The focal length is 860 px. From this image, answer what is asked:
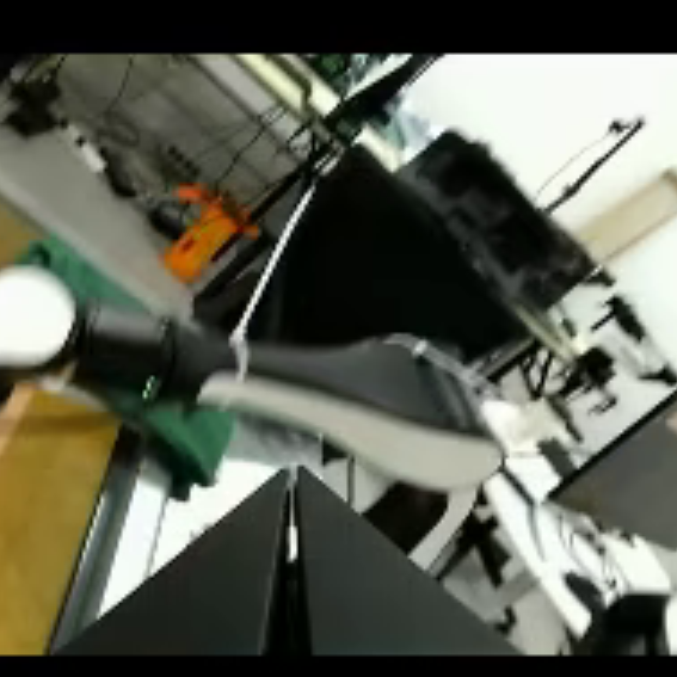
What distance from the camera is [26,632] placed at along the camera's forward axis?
67.9 cm

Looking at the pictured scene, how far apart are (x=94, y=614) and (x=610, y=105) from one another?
131.08 inches

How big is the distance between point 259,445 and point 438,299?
0.685m

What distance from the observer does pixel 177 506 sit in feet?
2.997

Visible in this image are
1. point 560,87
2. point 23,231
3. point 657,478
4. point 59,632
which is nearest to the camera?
point 59,632

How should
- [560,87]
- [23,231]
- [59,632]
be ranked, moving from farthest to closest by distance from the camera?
[560,87] → [23,231] → [59,632]

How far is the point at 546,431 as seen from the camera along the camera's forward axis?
75.10 inches

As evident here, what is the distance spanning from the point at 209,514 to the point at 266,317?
0.876m

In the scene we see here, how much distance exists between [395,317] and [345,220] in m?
0.220

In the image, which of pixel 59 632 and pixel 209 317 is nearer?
pixel 59 632

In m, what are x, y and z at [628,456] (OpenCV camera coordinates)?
(0.495, 0.203, 1.496)

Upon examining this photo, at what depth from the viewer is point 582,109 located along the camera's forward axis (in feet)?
11.739

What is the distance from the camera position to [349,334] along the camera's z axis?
177.5cm

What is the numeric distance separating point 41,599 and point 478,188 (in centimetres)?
117.3

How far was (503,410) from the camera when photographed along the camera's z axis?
1.999 m

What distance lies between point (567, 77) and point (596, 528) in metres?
2.212

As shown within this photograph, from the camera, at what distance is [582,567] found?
1.695 m

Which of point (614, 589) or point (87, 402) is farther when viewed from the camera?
point (614, 589)

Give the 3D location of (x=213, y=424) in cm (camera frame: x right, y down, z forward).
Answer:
(-14.5, 10.0, 98.8)

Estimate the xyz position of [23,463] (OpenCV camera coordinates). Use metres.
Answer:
(-0.296, 0.118, 0.791)

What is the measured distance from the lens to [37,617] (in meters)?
0.696

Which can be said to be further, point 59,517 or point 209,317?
point 209,317

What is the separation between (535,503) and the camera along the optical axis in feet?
5.810
